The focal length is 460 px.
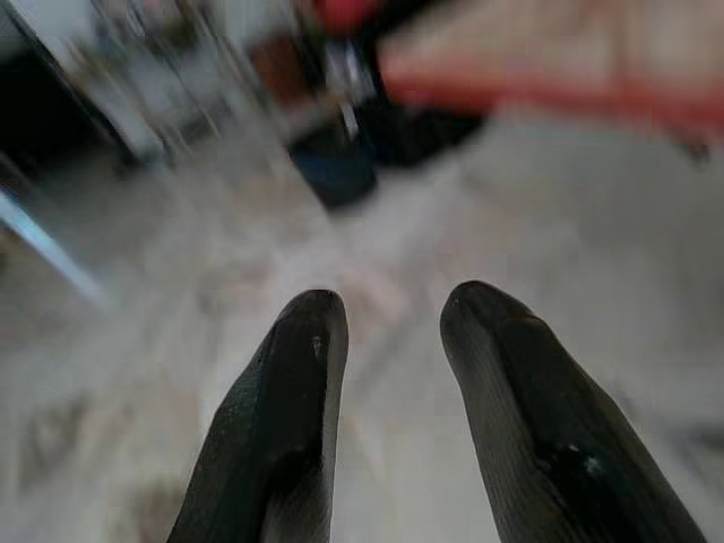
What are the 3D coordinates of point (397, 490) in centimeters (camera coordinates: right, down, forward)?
(5.9, 42.5, 87.0)

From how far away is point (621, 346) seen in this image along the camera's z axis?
2.988 ft

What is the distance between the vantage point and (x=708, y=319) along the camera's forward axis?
88.6 centimetres

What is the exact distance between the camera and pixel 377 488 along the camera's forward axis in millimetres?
884

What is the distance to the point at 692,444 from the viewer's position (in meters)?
0.787

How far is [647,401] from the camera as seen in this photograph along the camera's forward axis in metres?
0.841

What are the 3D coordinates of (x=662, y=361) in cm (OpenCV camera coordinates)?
(57.1, 17.8, 87.0)

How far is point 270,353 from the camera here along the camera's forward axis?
0.071 m

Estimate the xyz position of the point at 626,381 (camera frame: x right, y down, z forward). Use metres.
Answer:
(0.500, 0.217, 0.870)

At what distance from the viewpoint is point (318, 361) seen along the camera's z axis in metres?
0.069

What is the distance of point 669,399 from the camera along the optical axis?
0.832 metres

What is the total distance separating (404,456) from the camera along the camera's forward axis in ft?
2.970
